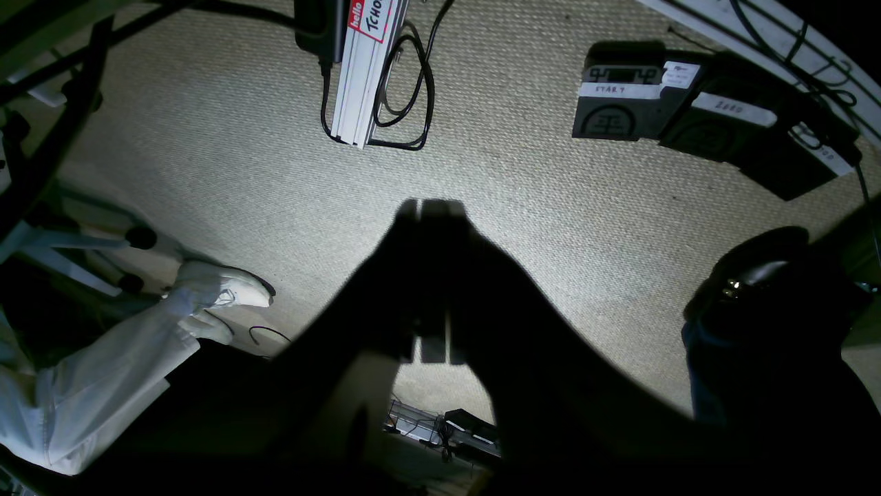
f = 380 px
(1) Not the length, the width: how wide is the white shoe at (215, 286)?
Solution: roughly 12.7 centimeters
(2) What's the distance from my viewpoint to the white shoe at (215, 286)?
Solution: roughly 115.0 centimeters
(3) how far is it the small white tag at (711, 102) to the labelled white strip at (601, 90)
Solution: roughly 13.5 centimeters
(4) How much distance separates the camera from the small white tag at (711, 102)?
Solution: roughly 47.7 centimeters
